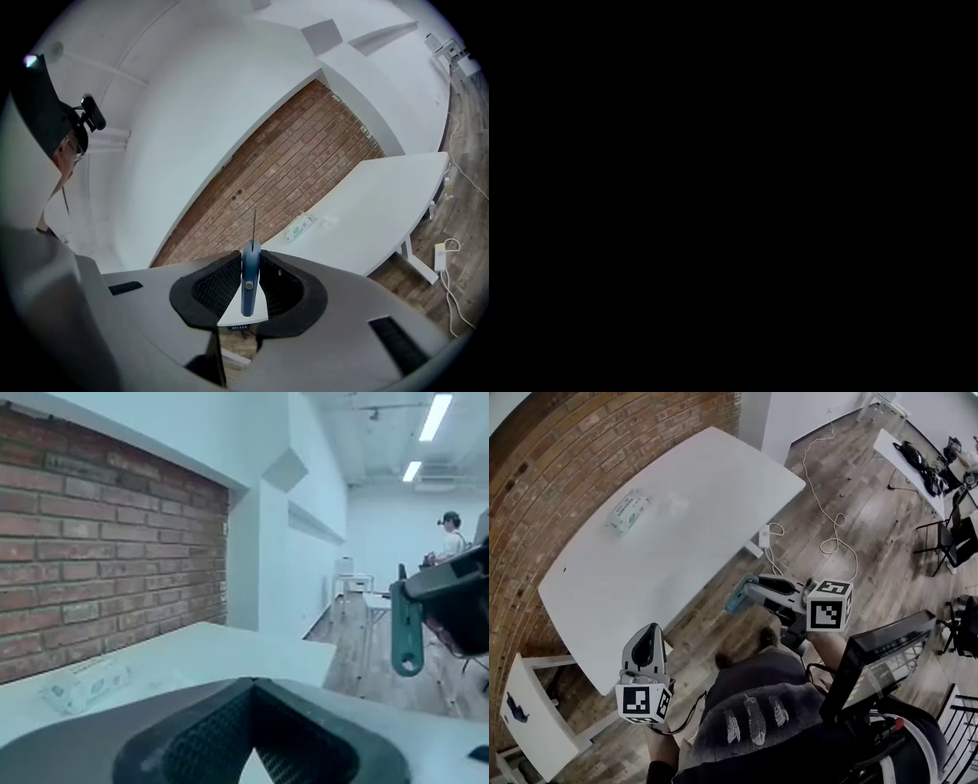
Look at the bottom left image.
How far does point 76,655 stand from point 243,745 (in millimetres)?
695

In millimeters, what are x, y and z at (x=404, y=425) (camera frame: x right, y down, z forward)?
(2293, -2272, 2654)

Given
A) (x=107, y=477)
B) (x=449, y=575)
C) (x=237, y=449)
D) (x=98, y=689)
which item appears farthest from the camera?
(x=237, y=449)

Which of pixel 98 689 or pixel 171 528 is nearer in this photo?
pixel 98 689

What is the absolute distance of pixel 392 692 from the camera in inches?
64.06

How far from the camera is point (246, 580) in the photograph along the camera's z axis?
120.3cm

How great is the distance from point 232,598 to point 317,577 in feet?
7.277

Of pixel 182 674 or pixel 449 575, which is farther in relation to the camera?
pixel 182 674

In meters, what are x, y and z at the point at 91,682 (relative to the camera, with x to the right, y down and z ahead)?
(-0.293, 0.188, 0.420)

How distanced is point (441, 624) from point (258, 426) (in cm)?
121.3

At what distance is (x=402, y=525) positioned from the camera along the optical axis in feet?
13.788

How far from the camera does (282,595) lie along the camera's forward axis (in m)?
1.415

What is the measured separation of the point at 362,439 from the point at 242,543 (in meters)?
3.479

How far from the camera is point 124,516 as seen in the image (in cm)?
70.3

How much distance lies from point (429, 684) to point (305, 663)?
5.704 ft

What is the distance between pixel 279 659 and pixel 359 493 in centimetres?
489.8

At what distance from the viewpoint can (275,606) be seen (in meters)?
1.353

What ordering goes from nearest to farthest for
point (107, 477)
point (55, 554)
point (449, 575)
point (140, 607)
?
1. point (449, 575)
2. point (55, 554)
3. point (107, 477)
4. point (140, 607)

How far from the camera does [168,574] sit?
2.970ft

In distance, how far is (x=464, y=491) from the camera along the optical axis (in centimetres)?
362.9

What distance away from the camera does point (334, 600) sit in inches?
145.36

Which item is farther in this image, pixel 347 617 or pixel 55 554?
pixel 347 617

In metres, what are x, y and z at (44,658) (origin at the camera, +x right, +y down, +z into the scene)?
(-0.510, 0.193, 0.524)
